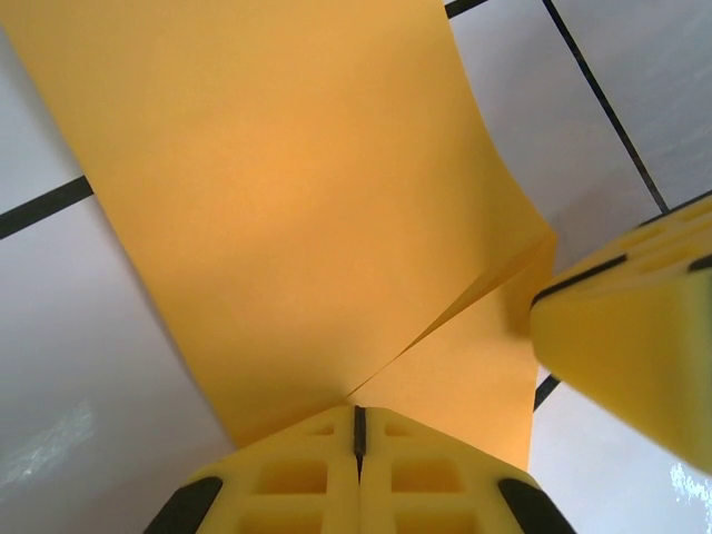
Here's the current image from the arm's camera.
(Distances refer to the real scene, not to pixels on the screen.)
pixel (329, 355) to pixel (77, 161) dist:
63 millimetres
range to pixel (91, 378):
80 millimetres
range to pixel (77, 161):
83 millimetres
